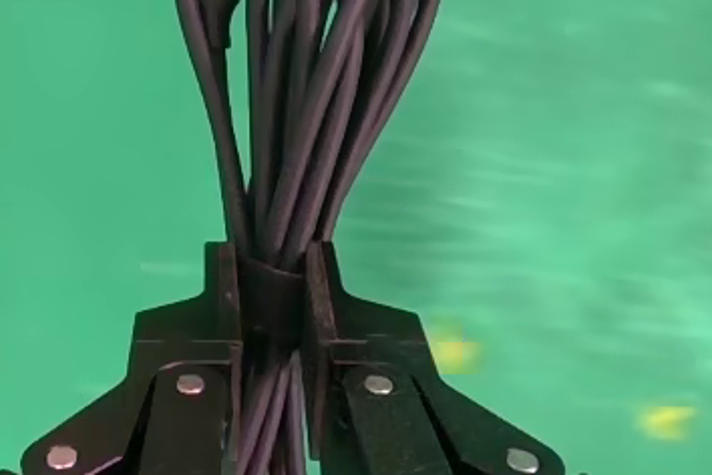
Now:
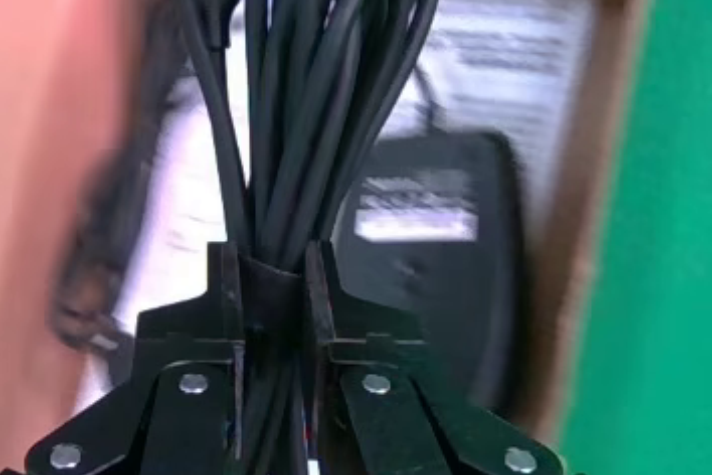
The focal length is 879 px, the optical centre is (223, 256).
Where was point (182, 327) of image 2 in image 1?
on the gripper
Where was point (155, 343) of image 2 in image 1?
on the gripper
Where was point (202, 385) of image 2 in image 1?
on the gripper
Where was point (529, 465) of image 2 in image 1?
on the gripper
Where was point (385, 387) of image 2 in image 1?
on the gripper
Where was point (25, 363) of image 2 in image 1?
out of view
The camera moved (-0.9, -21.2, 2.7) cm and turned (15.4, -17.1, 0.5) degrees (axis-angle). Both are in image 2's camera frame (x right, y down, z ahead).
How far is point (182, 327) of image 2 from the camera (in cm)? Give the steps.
In image 1: it moves with the camera, so can't triangulate
Estimated depth ≈ 14.0 cm
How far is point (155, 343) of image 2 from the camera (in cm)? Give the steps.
In image 1: it moves with the camera, so can't triangulate
Estimated depth ≈ 13.4 cm
